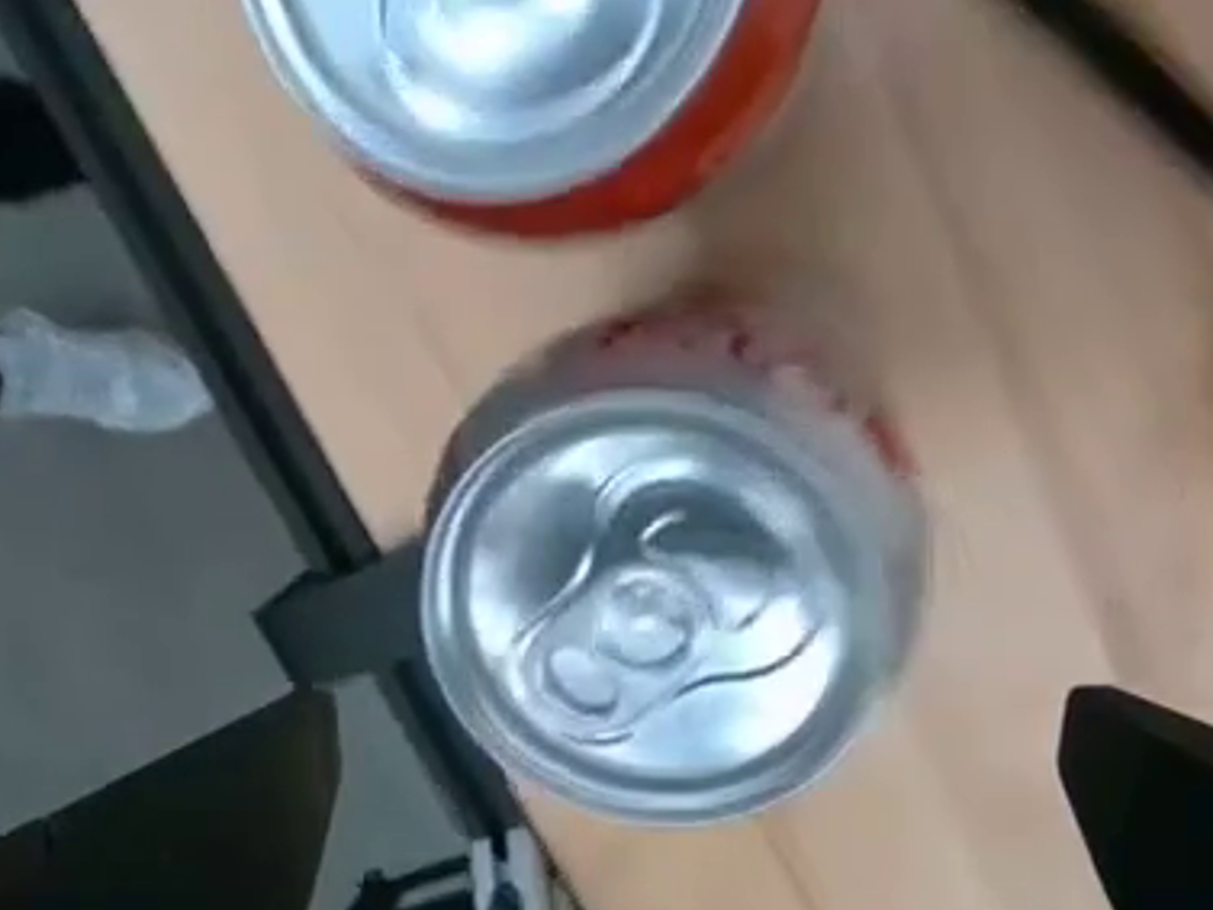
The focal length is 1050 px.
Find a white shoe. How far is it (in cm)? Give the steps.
Location: (91, 371)
Edges: (90, 422), (100, 333)
Span in pixels = sqrt((100 - 90)**2 + (422 - 333)**2) = 90 px
Actual span ~ 9.4 cm
Depth = focal length * actual span / span in pixels = 1050 * 9.4 / 90 = 109.7 cm
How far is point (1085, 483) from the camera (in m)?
0.22
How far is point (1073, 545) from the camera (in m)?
0.23
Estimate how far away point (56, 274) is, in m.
1.14
